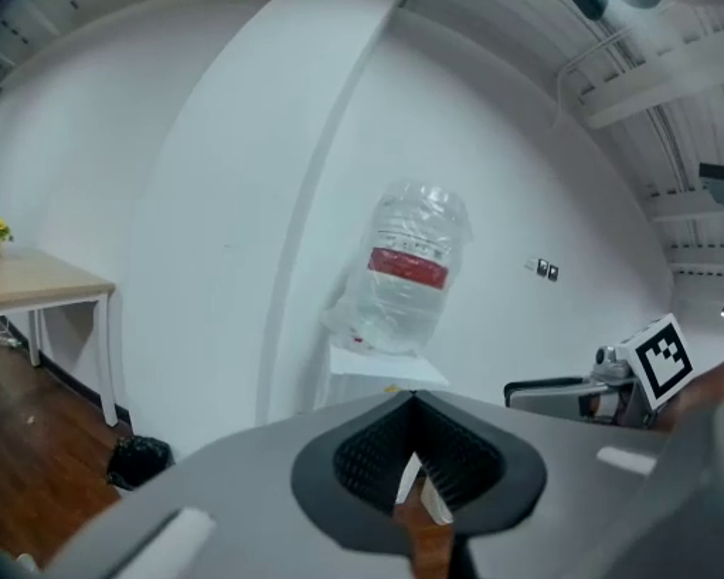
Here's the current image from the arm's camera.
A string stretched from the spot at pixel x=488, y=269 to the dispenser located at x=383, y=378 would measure 860 millimeters.
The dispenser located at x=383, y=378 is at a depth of 453 millimeters.
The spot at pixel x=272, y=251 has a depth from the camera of 560 millimeters.
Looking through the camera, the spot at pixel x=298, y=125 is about 540 millimeters away.
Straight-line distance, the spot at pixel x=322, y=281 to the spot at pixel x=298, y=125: 545 millimeters.
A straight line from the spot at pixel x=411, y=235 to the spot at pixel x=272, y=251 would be 368 millimeters long.
